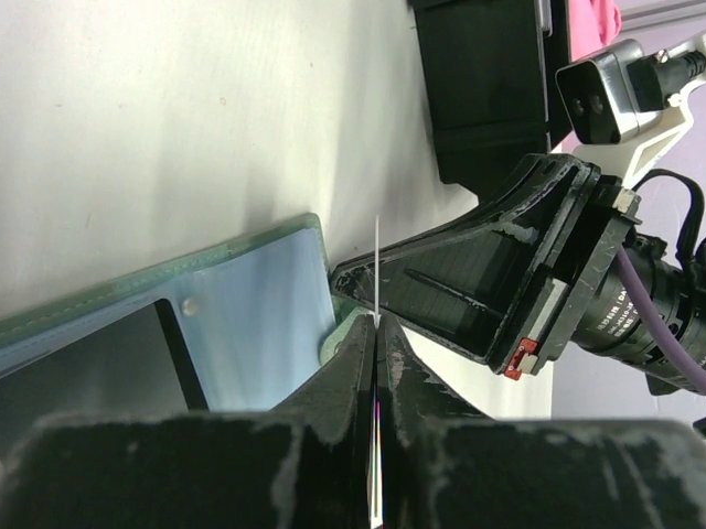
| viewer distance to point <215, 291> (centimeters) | 17.3 |
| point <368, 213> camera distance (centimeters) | 26.1 |
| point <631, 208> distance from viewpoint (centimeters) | 18.3 |
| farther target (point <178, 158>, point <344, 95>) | point <344, 95> |
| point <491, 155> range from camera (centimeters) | 30.6 |
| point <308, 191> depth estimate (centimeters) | 21.8 |
